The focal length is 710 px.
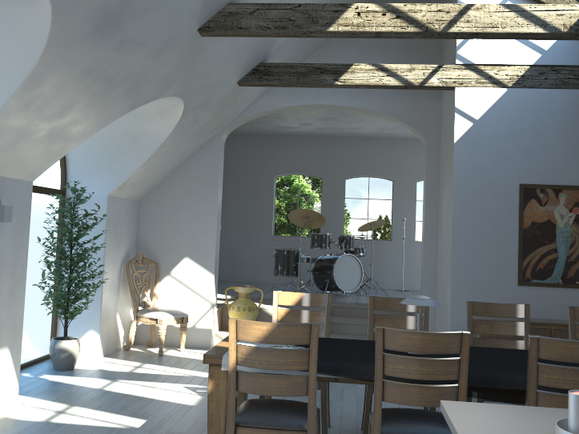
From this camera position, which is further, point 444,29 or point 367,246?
point 367,246

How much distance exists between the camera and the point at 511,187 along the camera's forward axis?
24.3ft

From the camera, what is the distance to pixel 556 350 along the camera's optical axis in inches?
138

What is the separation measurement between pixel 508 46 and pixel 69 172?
4.99 meters

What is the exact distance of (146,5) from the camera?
15.7 ft

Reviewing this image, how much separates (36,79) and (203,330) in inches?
195

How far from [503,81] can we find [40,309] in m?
5.45

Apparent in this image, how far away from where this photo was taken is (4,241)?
5.60 m

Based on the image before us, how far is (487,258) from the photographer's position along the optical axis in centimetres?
741

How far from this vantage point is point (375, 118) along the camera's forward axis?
11771 millimetres

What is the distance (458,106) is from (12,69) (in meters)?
4.67

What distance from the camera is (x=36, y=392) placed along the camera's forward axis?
20.2 ft

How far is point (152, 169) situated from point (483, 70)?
3.87 metres

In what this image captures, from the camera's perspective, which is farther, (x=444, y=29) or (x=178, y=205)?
(x=178, y=205)

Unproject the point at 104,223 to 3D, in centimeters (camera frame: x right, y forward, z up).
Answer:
(-207, 791, -8)

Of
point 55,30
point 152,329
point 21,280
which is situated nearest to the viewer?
point 55,30

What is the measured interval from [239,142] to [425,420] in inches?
428

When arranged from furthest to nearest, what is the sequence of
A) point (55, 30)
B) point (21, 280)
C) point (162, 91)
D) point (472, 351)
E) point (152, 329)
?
point (152, 329) → point (162, 91) → point (21, 280) → point (472, 351) → point (55, 30)

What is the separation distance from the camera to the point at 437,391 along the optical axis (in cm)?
358

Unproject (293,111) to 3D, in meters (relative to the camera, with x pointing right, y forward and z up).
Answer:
(0.06, 11.39, 1.70)

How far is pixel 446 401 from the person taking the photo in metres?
2.56

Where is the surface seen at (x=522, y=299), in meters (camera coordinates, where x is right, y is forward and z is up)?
(2.38, 7.37, -0.84)
